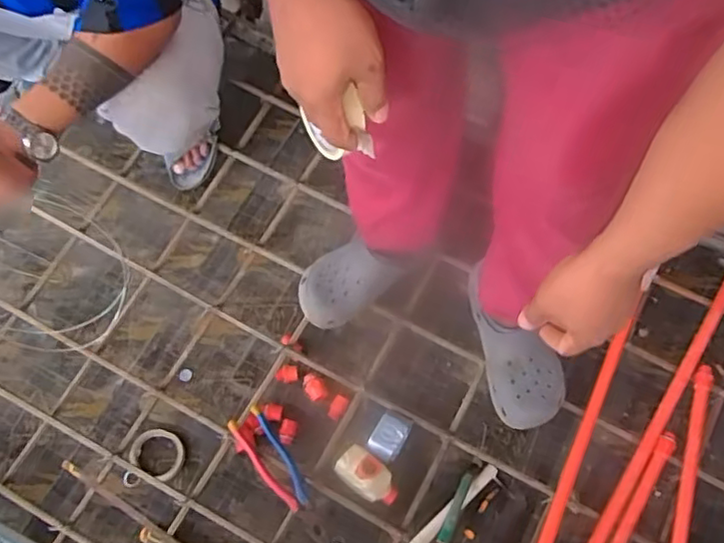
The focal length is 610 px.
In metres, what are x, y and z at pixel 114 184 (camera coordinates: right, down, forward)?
(-0.495, -0.170, 1.232)

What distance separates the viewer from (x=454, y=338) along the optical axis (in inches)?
45.45

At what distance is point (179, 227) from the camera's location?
122.8 cm

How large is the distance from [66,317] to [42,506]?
347 mm

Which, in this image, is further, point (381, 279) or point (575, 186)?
point (381, 279)

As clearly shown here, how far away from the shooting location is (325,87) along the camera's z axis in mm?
541

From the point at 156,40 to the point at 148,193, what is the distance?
470 mm

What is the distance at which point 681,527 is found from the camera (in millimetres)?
946

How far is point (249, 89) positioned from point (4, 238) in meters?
0.59

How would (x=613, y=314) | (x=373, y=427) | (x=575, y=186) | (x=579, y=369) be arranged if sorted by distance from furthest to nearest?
(x=579, y=369) > (x=373, y=427) > (x=575, y=186) > (x=613, y=314)

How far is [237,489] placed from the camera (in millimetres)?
1011

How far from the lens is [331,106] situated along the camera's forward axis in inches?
21.77

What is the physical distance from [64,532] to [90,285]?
461 millimetres

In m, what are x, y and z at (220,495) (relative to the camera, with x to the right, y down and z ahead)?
(-0.243, 0.384, 1.002)

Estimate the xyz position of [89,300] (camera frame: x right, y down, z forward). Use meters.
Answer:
(-0.522, 0.058, 1.153)

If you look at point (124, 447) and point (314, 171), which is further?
point (314, 171)

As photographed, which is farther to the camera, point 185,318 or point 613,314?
point 185,318

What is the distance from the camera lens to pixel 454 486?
39.96 inches

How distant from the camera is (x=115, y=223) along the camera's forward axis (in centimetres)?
119.8

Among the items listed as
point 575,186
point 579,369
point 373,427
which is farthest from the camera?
point 579,369

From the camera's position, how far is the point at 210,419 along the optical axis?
1.06m

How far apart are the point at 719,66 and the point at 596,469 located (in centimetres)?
86.2

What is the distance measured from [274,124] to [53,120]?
0.56 metres
